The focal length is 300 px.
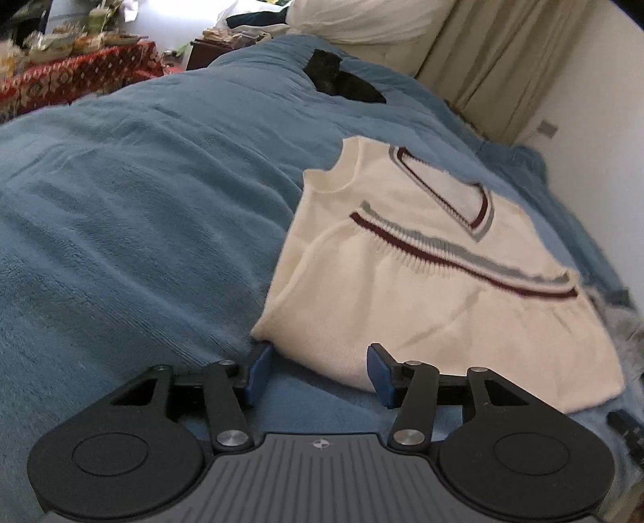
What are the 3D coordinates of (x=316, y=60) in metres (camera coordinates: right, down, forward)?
(-0.022, -0.799, 0.873)

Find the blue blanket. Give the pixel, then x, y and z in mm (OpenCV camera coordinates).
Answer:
[141, 209], at (-100, -39, 139)

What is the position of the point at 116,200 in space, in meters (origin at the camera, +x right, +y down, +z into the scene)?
(-0.112, -0.043, 0.129)

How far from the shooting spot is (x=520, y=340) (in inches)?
8.83

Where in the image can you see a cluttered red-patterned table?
[73, 77]

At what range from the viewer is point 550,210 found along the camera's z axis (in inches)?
36.18

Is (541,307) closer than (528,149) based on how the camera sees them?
Yes

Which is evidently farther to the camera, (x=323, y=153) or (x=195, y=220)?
(x=323, y=153)

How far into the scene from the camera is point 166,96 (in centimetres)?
29.8

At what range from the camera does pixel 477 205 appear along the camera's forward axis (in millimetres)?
413

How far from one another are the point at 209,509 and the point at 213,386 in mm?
44

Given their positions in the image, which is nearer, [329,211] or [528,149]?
[329,211]

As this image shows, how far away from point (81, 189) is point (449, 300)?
26.7 cm

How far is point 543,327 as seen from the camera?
25.1 centimetres

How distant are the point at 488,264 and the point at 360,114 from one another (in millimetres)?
588

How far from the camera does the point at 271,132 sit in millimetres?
339

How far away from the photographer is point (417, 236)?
286 millimetres

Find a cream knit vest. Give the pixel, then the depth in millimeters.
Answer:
(423, 282), 235 millimeters

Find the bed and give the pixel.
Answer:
(338, 79)

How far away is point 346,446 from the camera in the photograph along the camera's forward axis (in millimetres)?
56

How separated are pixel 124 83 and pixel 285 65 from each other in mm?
791
